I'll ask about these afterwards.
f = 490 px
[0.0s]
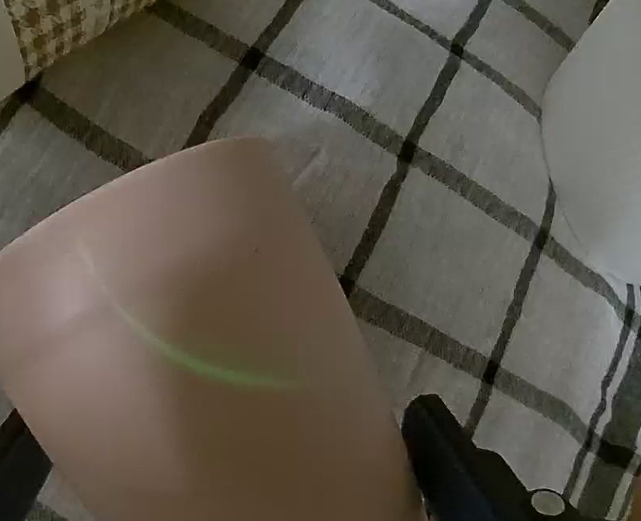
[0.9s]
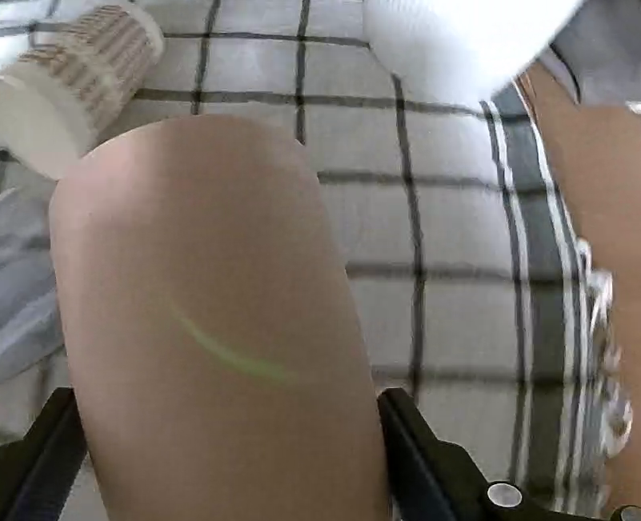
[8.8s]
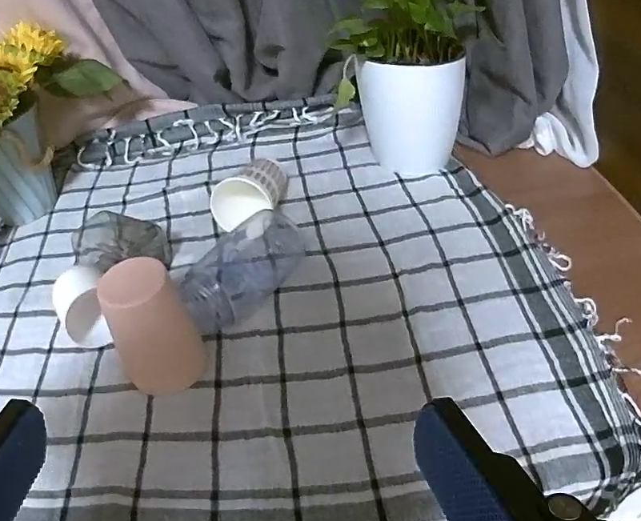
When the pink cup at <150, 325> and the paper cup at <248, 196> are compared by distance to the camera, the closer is the pink cup.
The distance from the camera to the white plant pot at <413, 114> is 55.8 centimeters.
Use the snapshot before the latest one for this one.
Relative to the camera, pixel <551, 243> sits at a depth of 26.0 centimeters.
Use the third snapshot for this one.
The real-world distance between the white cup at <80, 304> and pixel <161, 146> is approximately 38.0 centimeters.
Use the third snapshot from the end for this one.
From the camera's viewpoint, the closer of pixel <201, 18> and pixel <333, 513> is pixel <333, 513>.
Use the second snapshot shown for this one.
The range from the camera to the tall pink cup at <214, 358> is 8.3 centimeters.
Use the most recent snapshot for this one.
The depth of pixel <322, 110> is 73.6 centimeters.
